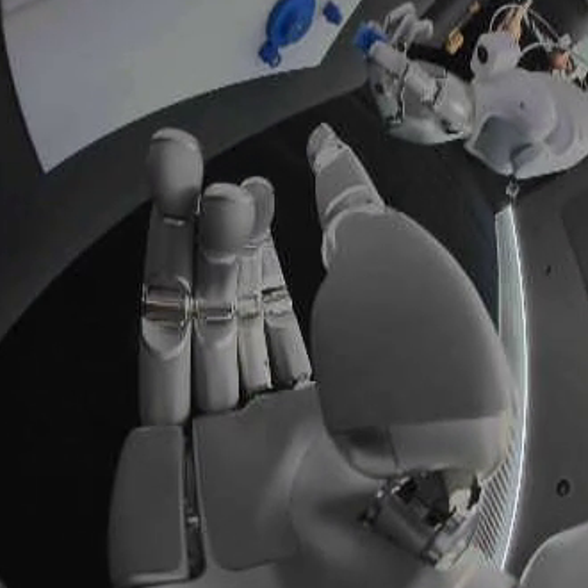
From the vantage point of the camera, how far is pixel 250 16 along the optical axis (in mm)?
152

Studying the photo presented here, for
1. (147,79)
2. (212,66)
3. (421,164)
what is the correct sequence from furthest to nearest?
(421,164)
(212,66)
(147,79)

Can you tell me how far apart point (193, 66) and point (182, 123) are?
74 mm

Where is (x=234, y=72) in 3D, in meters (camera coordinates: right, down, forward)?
(-0.068, -0.186, 0.206)

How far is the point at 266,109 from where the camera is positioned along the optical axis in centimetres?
35.2

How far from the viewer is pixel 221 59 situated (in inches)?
7.00

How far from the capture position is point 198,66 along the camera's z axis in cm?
16.5

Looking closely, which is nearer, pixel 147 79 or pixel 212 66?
pixel 147 79

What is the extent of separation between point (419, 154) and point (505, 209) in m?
1.749

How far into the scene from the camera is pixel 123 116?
0.146m

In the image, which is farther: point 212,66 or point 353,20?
point 353,20

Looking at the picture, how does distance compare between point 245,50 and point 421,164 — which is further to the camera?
point 421,164

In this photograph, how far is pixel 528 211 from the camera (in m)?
1.783

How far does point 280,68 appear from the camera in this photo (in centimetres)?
26.1

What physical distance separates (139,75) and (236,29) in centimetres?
9.1

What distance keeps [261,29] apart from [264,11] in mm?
20

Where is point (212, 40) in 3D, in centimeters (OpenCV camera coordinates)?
(-7.3, -16.7, 14.9)

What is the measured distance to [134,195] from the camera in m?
0.254

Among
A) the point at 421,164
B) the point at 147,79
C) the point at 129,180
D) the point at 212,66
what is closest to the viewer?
the point at 147,79

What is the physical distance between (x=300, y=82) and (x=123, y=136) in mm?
308

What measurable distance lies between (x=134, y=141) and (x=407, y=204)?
4.146ft

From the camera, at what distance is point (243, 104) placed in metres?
0.287

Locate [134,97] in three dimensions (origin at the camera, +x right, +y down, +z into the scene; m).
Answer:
(-0.130, -0.118, 0.139)
